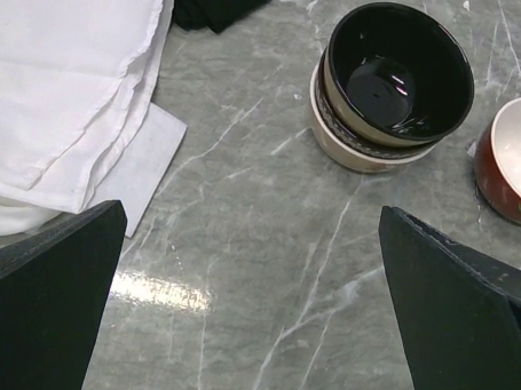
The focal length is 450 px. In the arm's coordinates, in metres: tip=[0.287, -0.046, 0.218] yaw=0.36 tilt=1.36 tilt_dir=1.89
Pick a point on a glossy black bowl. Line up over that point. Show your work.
Glossy black bowl: pixel (399, 72)
Going straight down, the gripper lands at: (207, 310)
Gap right in the image ≈ 0.134 m
Gap up in the image ≈ 0.178 m
Image right, in the arm's axes = (cos(yaw), sin(yaw)) = (cos(0.36), sin(0.36)) = (0.936, 0.352)
Image up, in the arm's axes = (-sin(yaw), cos(yaw)) = (-0.352, 0.936)
Move = gap right × image right + gap up × image up = 0.134 × (0.936, 0.352) + 0.178 × (-0.352, 0.936) = (0.063, 0.214) m
Target = tip + move = (0.287, -0.046) + (0.063, 0.214) = (0.350, 0.168) m
Distance to move = √(0.063² + 0.214²) = 0.223 m
Lined up already (within 0.02 m)? 0.223 ≥ 0.02, so no
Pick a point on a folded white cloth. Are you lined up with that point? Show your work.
Folded white cloth: pixel (20, 78)
Going straight down, the gripper lands at: (207, 310)
Gap right in the image ≈ -0.162 m
Gap up in the image ≈ 0.163 m
Image right, in the arm's axes = (cos(yaw), sin(yaw)) = (cos(0.36), sin(0.36)) = (0.936, 0.352)
Image up, in the arm's axes = (-sin(yaw), cos(yaw)) = (-0.352, 0.936)
Move = gap right × image right + gap up × image up = -0.162 × (0.936, 0.352) + 0.163 × (-0.352, 0.936) = (-0.209, 0.096) m
Target = tip + move = (0.287, -0.046) + (-0.209, 0.096) = (0.078, 0.050) m
Distance to move = √((-0.209)² + 0.096²) = 0.230 m
Lined up (within 0.02 m)? 0.230 ≥ 0.02, so no
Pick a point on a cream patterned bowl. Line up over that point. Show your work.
Cream patterned bowl: pixel (345, 141)
Going straight down, the gripper lands at: (207, 310)
Gap right in the image ≈ 0.088 m
Gap up in the image ≈ 0.115 m
Image right, in the arm's axes = (cos(yaw), sin(yaw)) = (cos(0.36), sin(0.36)) = (0.936, 0.352)
Image up, in the arm's axes = (-sin(yaw), cos(yaw)) = (-0.352, 0.936)
Move = gap right × image right + gap up × image up = 0.088 × (0.936, 0.352) + 0.115 × (-0.352, 0.936) = (0.042, 0.139) m
Target = tip + move = (0.287, -0.046) + (0.042, 0.139) = (0.329, 0.093) m
Distance to move = √(0.042² + 0.139²) = 0.145 m
Lined up already (within 0.02 m)? 0.145 ≥ 0.02, so no
